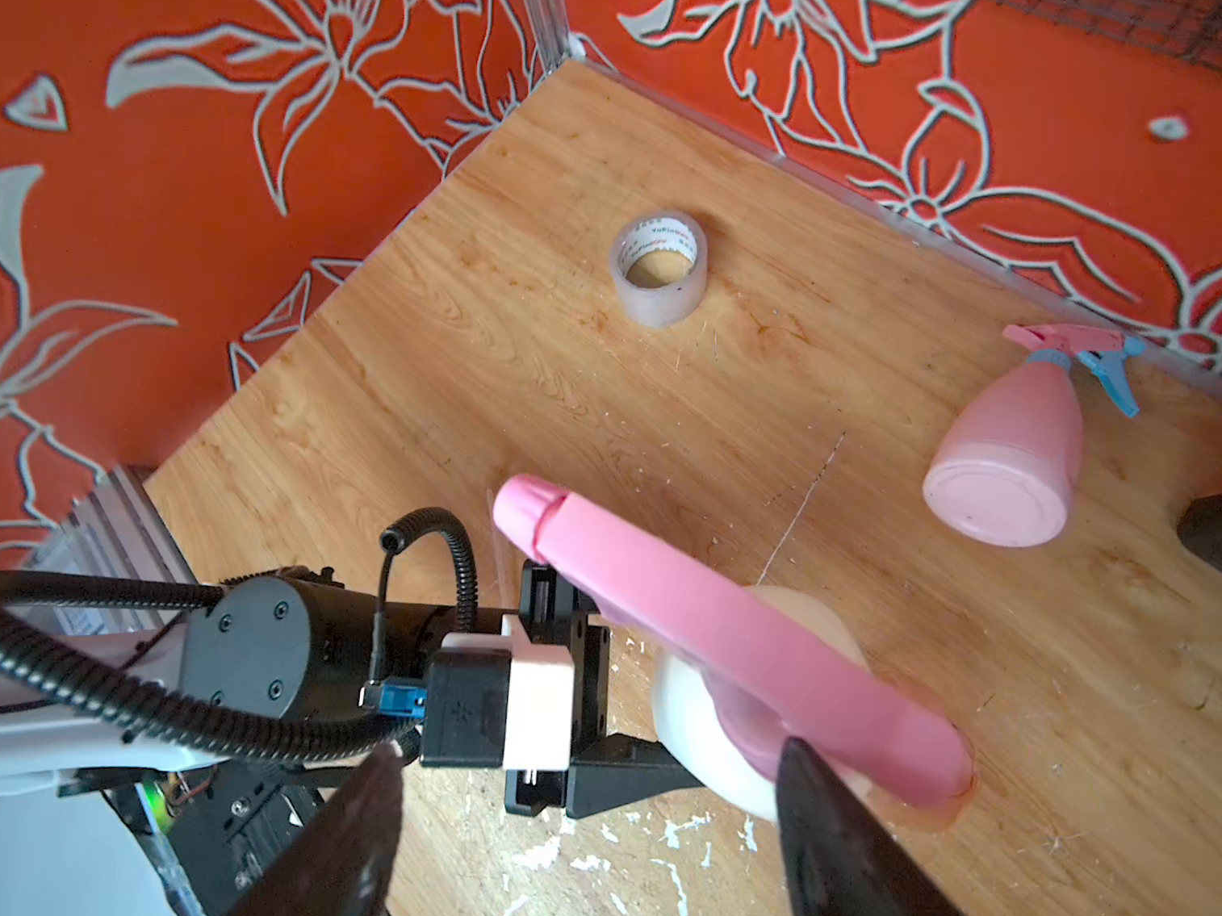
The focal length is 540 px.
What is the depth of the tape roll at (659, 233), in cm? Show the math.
Actual size ≈ 10.6 cm
Opposite edges: (648, 215), (676, 322)
Apparent size = sqrt((676 - 648)^2 + (322 - 215)^2) = 111 px
Distance from the camera = focal length * actual size / apparent size = 540 * 10.6 / 111 = 51.6 cm
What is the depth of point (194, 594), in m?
0.240
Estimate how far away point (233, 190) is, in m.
0.567
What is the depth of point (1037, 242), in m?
0.468
